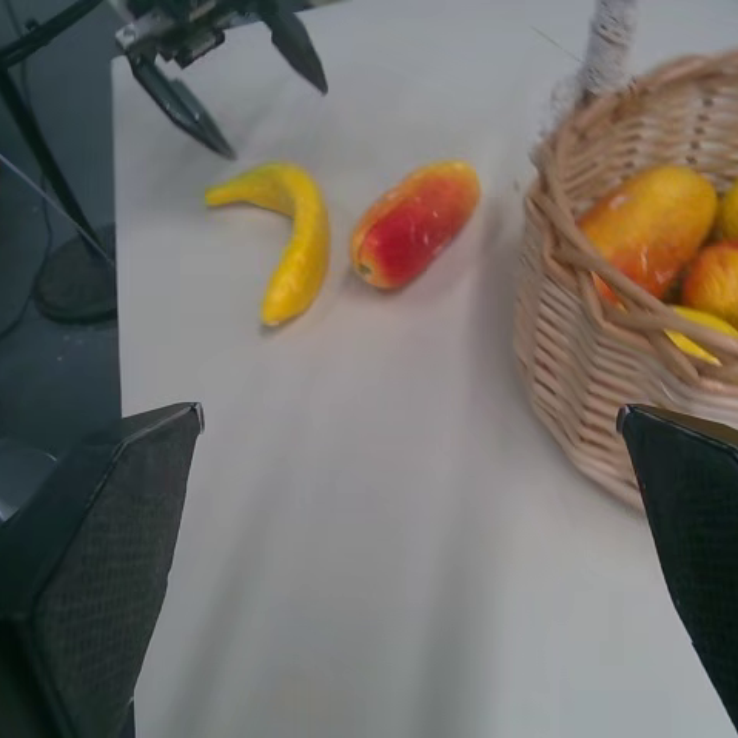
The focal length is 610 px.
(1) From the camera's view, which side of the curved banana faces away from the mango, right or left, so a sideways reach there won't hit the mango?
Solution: Left.
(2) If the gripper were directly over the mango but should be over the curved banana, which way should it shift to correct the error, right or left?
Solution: Left.
